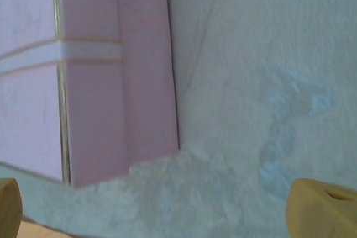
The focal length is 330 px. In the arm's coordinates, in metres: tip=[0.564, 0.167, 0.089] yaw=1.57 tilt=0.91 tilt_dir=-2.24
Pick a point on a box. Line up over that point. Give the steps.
Box: pixel (70, 43)
Going straight down, the gripper lands at: (272, 157)
Error right in the picture ≈ -0.055 m
Error up in the picture ≈ 0.049 m
Picture right, in the arm's axes = (cos(yaw), sin(yaw)) = (cos(1.57), sin(1.57)) = (0.001, 1.000)
Picture up, in the arm's axes = (-sin(yaw), cos(yaw)) = (-1.000, 0.001)
Move = error right · picture right + error up · picture up = -0.055 · (0.001, 1.000) + 0.049 · (-1.000, 0.001) = (-0.049, -0.055) m
New position = tip + move = (0.564, 0.167) + (-0.049, -0.055) = (0.515, 0.112) m
Length of the move = √((-0.049)² + (-0.055)²) = 0.074 m
Lined up before the move (within 0.02 m)? 0.074 ≥ 0.02, so no
